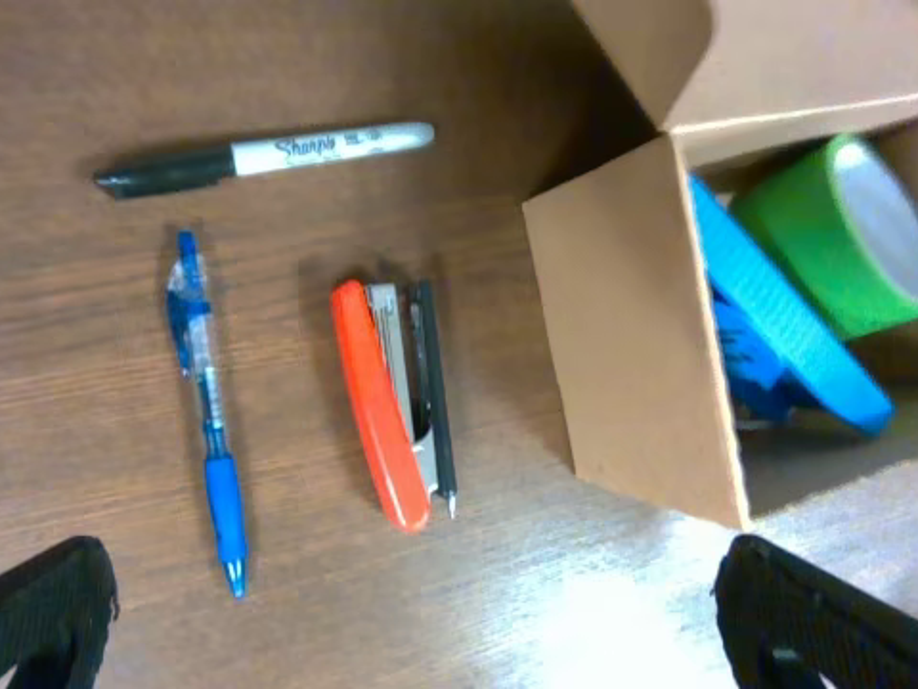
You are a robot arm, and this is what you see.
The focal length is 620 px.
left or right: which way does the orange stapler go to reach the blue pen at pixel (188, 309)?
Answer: Left.
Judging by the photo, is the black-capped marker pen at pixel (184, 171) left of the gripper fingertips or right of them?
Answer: Left.
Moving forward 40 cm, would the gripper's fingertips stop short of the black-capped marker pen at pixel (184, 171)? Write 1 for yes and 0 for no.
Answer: 0
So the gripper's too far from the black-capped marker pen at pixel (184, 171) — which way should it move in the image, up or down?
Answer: Up.
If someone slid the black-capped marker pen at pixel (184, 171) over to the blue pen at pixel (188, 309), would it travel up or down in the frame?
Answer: Down.
